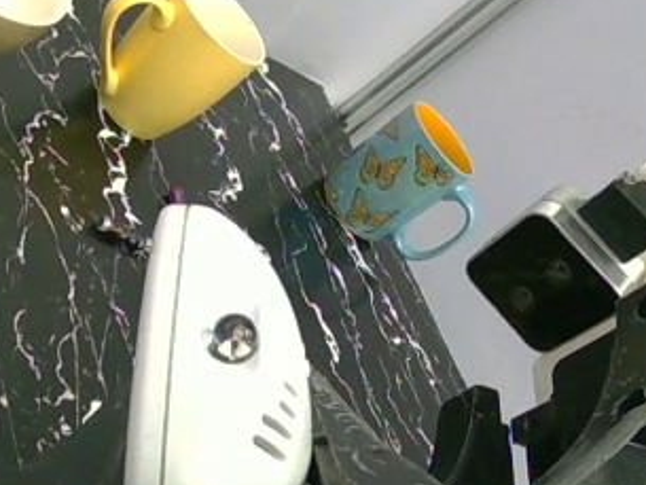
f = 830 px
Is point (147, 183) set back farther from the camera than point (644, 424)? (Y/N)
Y
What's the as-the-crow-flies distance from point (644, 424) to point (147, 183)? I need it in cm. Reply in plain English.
They're about 43.7cm apart.
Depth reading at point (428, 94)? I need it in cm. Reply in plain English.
Point (428, 94) sits about 95.9cm away.
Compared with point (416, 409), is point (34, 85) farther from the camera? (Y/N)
N
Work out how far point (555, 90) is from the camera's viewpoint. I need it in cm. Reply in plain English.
87.5cm.
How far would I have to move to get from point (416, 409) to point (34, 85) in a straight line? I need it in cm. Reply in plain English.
About 39.3cm, straight-line.
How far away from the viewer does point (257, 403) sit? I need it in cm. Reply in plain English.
Maybe 8.6cm.
